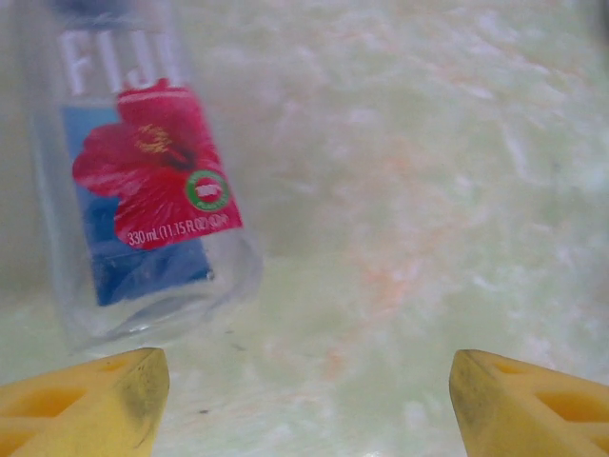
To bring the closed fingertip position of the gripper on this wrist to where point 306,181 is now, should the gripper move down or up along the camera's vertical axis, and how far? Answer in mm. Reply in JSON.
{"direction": "up", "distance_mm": 55}

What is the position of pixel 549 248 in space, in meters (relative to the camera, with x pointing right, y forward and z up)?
(0.170, 0.256, -0.014)

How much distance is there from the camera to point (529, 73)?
278 mm

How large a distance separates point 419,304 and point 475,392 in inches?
5.19

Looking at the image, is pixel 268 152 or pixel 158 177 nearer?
pixel 158 177

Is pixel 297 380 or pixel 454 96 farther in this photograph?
pixel 454 96

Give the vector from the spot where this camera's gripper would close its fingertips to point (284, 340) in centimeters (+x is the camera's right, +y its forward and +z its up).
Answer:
(-1.1, 8.6, -2.5)

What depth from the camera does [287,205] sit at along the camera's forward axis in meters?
0.193

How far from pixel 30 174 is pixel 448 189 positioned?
0.716 ft

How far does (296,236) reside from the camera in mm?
192

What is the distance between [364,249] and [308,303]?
0.043 meters

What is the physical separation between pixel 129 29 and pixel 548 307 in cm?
29.6

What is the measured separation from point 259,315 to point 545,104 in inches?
10.41

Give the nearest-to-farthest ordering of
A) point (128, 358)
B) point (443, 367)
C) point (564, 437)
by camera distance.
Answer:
point (564, 437), point (128, 358), point (443, 367)

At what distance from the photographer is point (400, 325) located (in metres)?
0.205

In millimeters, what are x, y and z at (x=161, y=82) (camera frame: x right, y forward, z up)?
(-69, 179, 70)

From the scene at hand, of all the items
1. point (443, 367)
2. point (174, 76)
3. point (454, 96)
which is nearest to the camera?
point (174, 76)

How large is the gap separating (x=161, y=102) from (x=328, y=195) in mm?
95

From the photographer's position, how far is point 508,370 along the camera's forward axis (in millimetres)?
78

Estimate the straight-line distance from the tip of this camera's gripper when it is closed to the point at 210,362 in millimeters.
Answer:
90

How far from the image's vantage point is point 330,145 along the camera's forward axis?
0.207m

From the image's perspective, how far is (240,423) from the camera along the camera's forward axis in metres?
0.168

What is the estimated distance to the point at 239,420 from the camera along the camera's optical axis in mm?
168

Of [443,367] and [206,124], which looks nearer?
[206,124]

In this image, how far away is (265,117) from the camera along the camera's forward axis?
0.196 metres

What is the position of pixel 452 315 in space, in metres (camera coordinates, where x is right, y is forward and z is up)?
(0.087, 0.219, -0.051)

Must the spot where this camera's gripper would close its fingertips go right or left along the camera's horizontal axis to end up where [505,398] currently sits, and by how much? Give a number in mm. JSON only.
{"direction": "right", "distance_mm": 37}
